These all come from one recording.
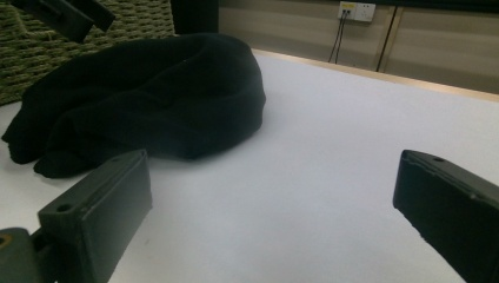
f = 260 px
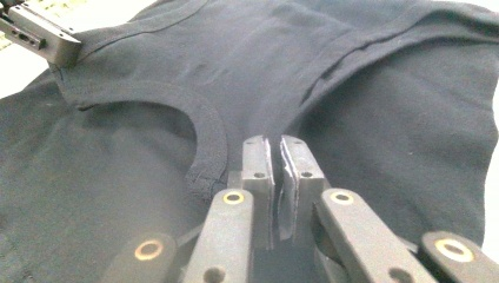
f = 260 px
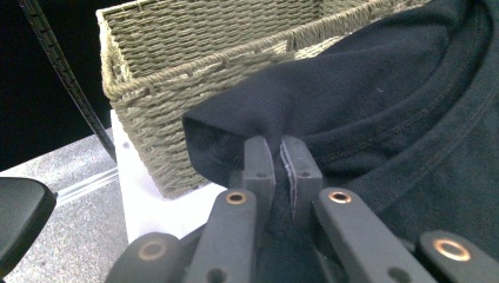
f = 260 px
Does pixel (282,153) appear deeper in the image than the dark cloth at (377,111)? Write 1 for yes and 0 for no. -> 0
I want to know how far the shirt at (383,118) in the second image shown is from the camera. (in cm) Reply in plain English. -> The distance from the camera to the shirt at (383,118) in the second image shown is 17.0 cm.
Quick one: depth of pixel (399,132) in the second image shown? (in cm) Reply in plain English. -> Pixel (399,132) in the second image shown lies at roughly 16.3 cm from the camera.
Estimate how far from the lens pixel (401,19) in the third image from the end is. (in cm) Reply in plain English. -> From the lens, pixel (401,19) in the third image from the end is about 123.4 cm away.
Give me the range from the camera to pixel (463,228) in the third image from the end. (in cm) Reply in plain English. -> Pixel (463,228) in the third image from the end lies at roughly 6.6 cm from the camera.
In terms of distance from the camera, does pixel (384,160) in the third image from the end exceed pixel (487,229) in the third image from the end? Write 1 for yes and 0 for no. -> 1
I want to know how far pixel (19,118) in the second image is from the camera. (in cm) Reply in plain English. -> Seen from the camera, pixel (19,118) in the second image lies at a depth of 21.4 cm.
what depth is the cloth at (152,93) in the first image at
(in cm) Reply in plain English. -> The cloth at (152,93) in the first image has a depth from the camera of 22.2 cm.
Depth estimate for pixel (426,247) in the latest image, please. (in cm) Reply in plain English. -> Looking through the camera, pixel (426,247) in the latest image is about 5.5 cm away.
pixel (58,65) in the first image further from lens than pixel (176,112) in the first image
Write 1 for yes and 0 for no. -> 1
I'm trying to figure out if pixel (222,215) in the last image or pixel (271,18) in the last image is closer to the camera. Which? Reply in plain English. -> Between pixel (271,18) in the last image and pixel (222,215) in the last image, the nearer to the camera turns out to be pixel (222,215) in the last image.
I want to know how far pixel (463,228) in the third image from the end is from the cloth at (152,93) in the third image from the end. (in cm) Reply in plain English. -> In the real scene, pixel (463,228) in the third image from the end and the cloth at (152,93) in the third image from the end are separated by 21.9 cm, point to point.
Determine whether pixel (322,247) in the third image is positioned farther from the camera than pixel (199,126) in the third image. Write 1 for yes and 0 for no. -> 0
